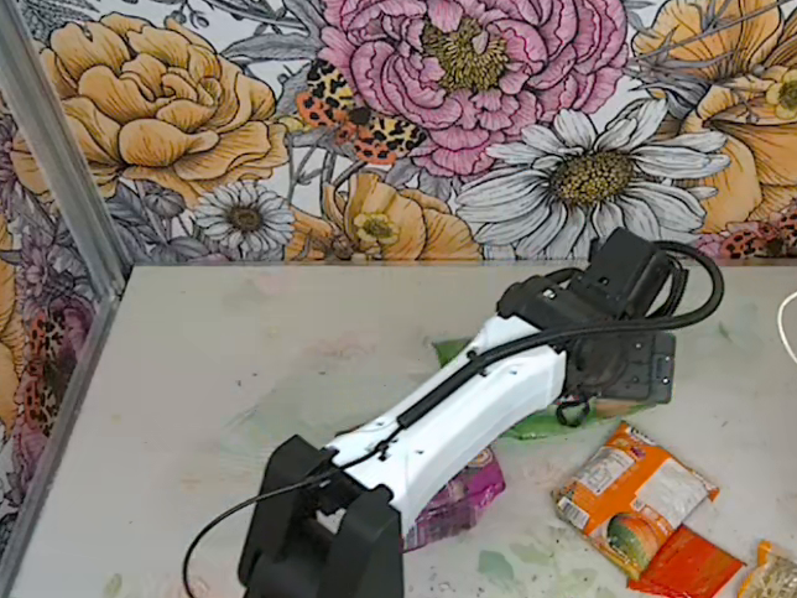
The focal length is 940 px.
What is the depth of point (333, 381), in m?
1.119
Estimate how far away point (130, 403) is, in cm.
109.9
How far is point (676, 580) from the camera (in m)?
0.929
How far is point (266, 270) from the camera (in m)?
1.252
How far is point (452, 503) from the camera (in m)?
0.961
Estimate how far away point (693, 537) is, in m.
0.976
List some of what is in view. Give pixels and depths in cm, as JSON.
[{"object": "orange Fox's fruits candy bag", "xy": [630, 493], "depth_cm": 98.1}, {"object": "small clear cracker packet", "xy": [775, 593], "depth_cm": 93.3}, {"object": "small red snack packet", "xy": [686, 566], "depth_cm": 94.3}]
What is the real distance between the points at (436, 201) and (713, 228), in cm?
36.5
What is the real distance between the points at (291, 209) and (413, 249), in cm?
16.6
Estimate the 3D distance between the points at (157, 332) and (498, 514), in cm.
49.6
